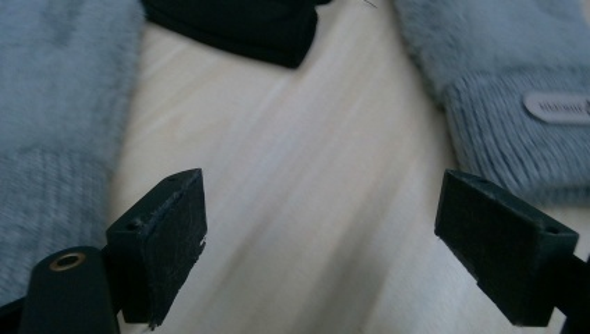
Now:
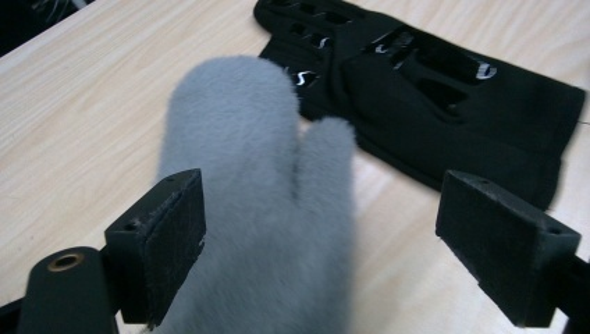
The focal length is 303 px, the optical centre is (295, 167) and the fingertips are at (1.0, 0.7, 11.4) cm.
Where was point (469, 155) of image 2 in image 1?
[244, 10]
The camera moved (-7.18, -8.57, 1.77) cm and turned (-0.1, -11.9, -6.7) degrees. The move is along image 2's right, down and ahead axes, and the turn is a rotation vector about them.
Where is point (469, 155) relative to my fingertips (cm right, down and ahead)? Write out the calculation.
Match in image 1: (244, 10)
Lens distortion: small
Corrected for the turn = (244, 10) rotated by (0.1, 11.9, 6.7) degrees = (326, 9)
Shift in y = 9 - 155 = -146 px
Pixels from centre = 9 - 167 = -158 px
Depth = (focal length * move down - pixels from centre * move ahead) / shift = (303 * (-8.57) - (-158) * 1.77) / (-146) = (-2596.71 - (-279.66)) / (-146) = -2317.05 / (-146) = 15.9 cm
Right of the camera = (x - centre x) * depth / focal length = (469 - 295) * 15.9 / 303 = 9.1 cm
Down from the camera = (y - centre y) * depth / focal length = (155 - 167) * 15.9 / 303 = -0.6 cm
Offset = (right, down, depth) - fingertips = (9.1, -0.6, 15.9) - (1.0, 0.7, 11.4) = (8.1, -1.3, 4.5) cm
Between the fingers? no
